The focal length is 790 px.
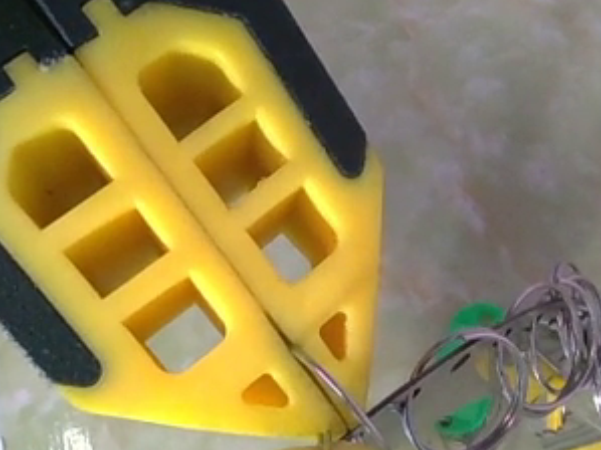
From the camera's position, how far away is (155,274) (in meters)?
0.10

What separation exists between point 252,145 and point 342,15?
27.4 cm

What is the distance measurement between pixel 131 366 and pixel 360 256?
33 millimetres

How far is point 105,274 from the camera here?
0.333 feet

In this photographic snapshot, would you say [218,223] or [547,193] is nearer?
[218,223]

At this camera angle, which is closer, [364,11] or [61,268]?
[61,268]

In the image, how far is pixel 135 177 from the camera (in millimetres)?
95

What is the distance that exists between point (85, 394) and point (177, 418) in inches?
0.46

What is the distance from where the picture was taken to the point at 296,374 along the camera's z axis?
0.10 meters

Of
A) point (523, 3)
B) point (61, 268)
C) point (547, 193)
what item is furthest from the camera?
point (523, 3)

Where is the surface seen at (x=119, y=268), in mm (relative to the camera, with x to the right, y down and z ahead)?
(-23, 6, 103)

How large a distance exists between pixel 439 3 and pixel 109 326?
0.30m

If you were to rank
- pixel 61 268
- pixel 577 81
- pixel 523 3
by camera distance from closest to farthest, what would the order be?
pixel 61 268, pixel 577 81, pixel 523 3

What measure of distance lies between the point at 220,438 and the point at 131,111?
19.7 cm

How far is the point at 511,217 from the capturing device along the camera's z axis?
0.964 feet

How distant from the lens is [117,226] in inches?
3.77

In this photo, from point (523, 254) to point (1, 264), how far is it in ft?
0.74

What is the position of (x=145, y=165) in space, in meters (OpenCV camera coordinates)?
(-0.019, -0.007, 0.095)

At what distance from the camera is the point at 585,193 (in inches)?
11.57

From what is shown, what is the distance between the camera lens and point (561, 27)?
33.6cm

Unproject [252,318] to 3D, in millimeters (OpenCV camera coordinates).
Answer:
(-6, 12, 101)

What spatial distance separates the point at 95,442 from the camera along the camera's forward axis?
0.911ft
